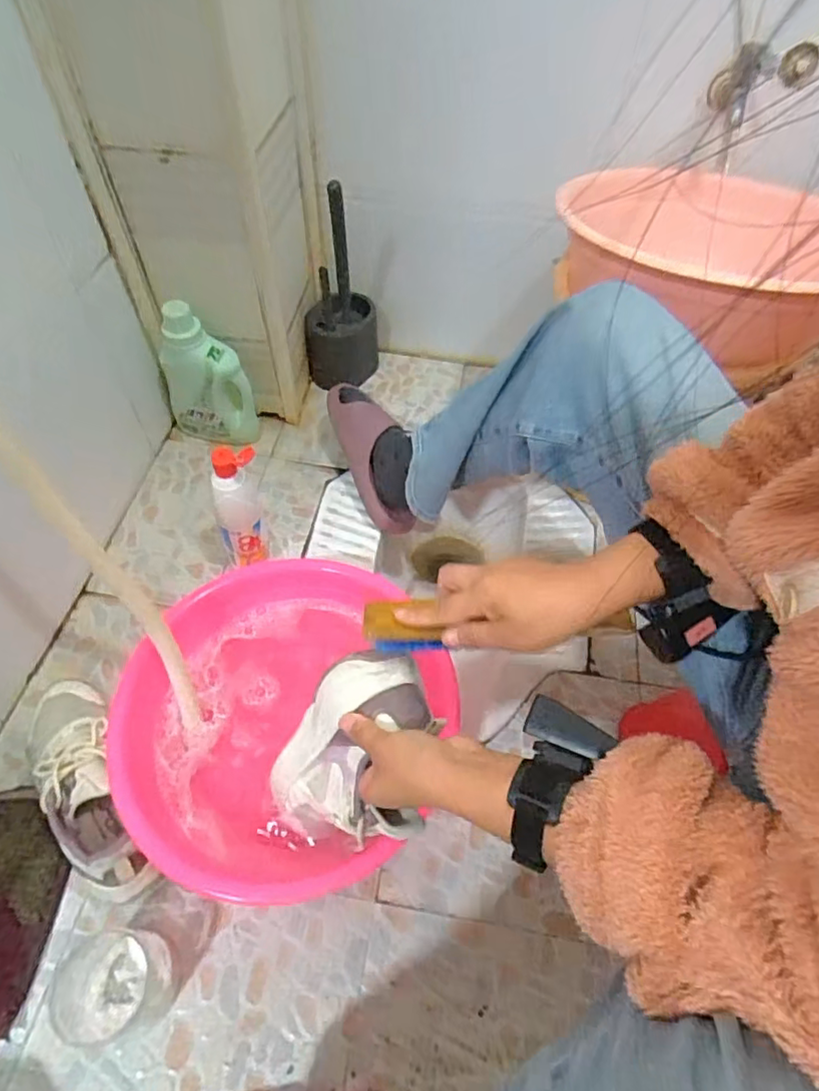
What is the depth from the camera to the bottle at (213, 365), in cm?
88.8
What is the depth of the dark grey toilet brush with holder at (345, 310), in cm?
91.8
